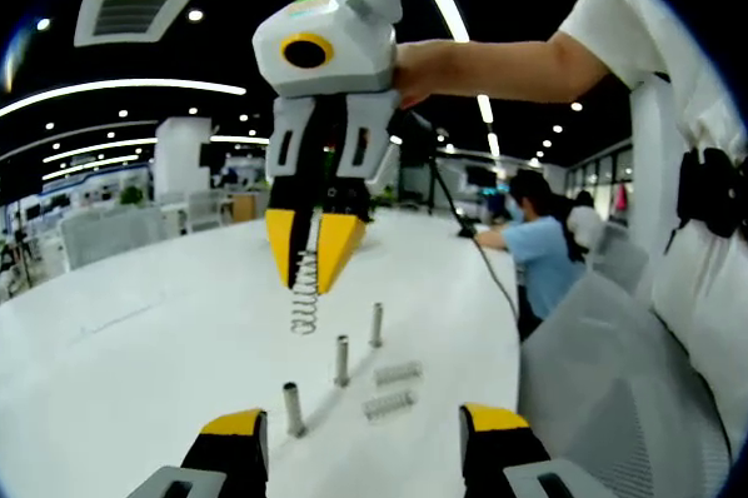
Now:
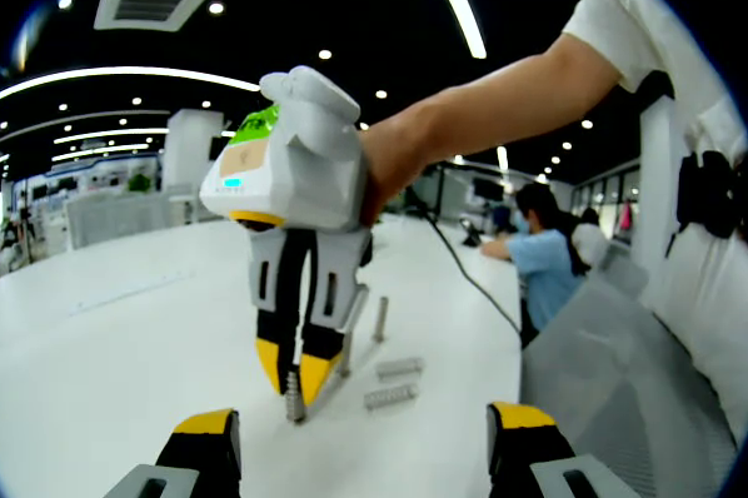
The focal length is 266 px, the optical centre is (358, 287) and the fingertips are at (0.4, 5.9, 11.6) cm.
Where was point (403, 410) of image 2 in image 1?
[402, 417]
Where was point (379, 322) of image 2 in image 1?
[375, 328]
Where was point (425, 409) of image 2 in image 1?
[424, 414]
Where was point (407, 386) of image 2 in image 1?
[404, 392]
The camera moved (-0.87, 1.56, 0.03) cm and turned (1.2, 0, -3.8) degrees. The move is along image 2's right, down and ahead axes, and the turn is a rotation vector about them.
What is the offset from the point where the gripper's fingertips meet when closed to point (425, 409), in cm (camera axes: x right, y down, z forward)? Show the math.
In image 1: (424, 414)
Lens distortion: too large to triangulate
Estimated depth ≈ 22.9 cm
Right of the camera ≈ 6.5 cm
Down from the camera ≈ 11.7 cm
From the fingertips = (right, down, depth) - fingertips = (6.5, 11.7, 22.9) - (0.4, 5.9, 11.6) = (6.1, 5.8, 11.3) cm
Would the fingertips close on that exact spot? no
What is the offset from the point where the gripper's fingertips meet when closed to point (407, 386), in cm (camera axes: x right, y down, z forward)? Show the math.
In image 1: (404, 392)
Lens distortion: too large to triangulate
Estimated depth ≈ 26.0 cm
Right of the camera ≈ 5.1 cm
Down from the camera ≈ 10.3 cm
From the fingertips = (right, down, depth) - fingertips = (5.1, 10.3, 26.0) - (0.4, 5.9, 11.6) = (4.7, 4.4, 14.4) cm
Would the fingertips close on that exact spot? no
